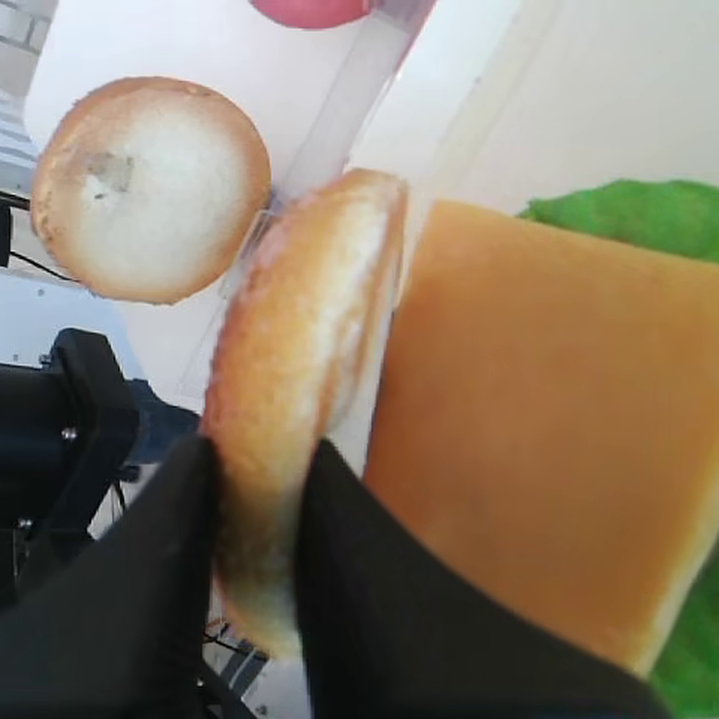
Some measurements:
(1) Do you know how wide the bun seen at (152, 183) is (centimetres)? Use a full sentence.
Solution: A grasp on the bun seen at (152, 183) requires a jaw opening of about 8.7 centimetres.
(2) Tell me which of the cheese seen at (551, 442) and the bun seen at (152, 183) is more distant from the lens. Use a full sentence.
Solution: Of the two, the cheese seen at (551, 442) and the bun seen at (152, 183), the farther is the bun.
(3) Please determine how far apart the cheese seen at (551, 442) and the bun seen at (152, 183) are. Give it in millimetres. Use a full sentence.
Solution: The cheese seen at (551, 442) and the bun seen at (152, 183) sit about 190 millimetres from each other.
